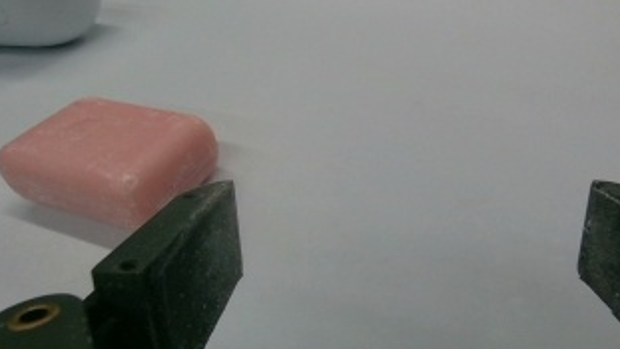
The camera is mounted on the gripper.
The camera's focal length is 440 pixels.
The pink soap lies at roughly 0.16 m from the camera.
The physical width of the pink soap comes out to 0.08 m.
